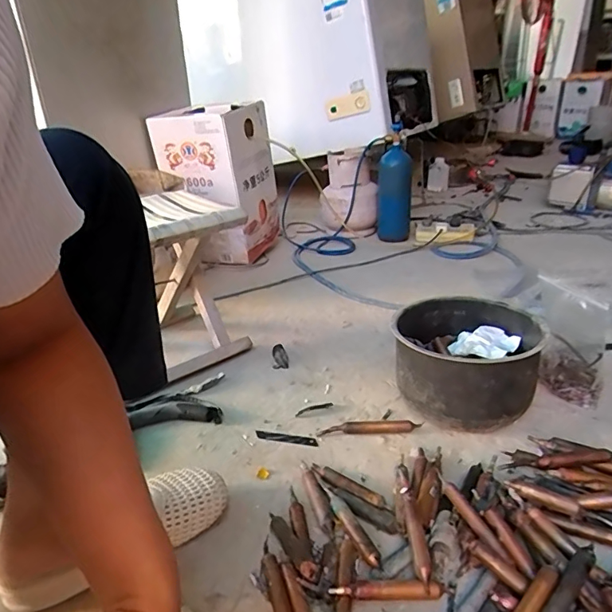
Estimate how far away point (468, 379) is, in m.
0.704
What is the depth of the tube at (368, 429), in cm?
73.5
